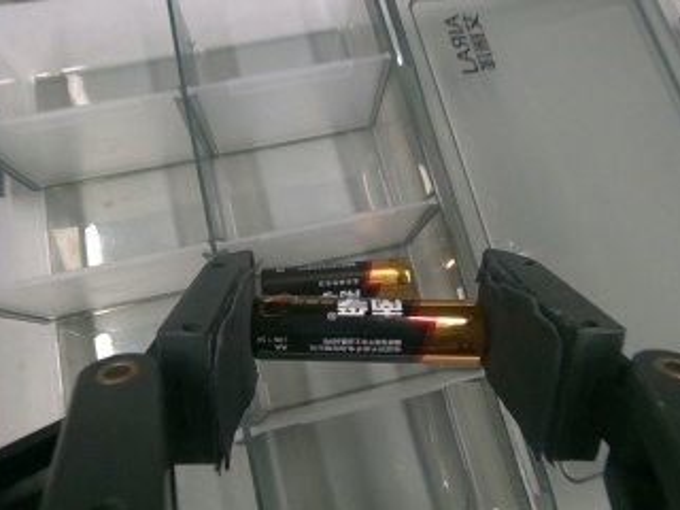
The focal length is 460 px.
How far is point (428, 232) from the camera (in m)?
0.157
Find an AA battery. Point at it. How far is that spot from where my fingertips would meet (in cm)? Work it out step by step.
Where the fingertips would meet: at (365, 281), depth: about 11.2 cm
AA battery: at (315, 328), depth: about 8.3 cm
Ahead = object depth - fingertip depth = 8.3 - 11.2 = -2.9 cm
Right of the fingertips: about -1.1 cm
Down from the fingertips: about 0.7 cm
Total distance = sqrt(ahead^2 + right^2 + down^2) = sqrt((-2.9)^2 + (-1.1)^2 + 0.7^2) = 3.2 cm
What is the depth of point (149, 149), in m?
0.158
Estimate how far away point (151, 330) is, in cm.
15.6
